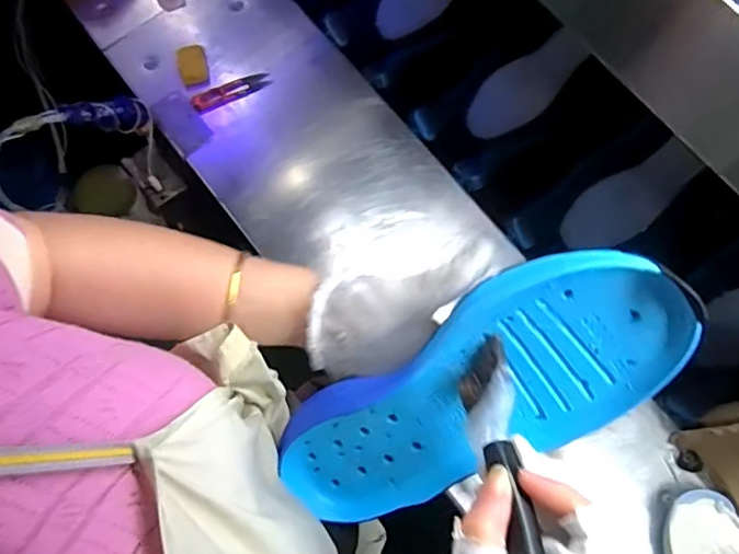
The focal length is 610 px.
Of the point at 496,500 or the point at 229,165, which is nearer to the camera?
the point at 496,500

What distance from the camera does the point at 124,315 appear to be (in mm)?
372

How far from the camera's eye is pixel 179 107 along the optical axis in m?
0.777

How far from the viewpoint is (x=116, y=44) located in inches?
32.11

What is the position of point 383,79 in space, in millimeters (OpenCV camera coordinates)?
(19, -270, 839)

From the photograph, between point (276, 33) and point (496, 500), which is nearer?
point (496, 500)

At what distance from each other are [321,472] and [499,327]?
161 millimetres

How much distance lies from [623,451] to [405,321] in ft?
1.415

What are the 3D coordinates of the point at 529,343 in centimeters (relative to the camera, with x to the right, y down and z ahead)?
(8.5, 3.5, 32.7)

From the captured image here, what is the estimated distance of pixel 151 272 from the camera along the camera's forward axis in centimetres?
38.0

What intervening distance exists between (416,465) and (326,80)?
0.562 m

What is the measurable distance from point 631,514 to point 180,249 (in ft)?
1.747

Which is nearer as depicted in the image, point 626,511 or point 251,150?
point 626,511

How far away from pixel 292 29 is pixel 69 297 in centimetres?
58.3

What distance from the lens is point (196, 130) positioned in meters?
0.774

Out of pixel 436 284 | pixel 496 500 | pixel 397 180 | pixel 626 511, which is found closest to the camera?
pixel 496 500

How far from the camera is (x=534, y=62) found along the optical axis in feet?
2.561

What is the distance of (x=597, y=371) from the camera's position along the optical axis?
12.74 inches

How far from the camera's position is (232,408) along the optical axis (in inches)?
12.15

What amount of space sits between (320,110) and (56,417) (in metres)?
0.617

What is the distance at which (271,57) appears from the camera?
80.2cm

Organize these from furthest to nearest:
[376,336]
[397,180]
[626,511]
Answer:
[397,180]
[626,511]
[376,336]

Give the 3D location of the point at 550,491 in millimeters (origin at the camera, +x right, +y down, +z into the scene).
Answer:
(83, 98, 280)
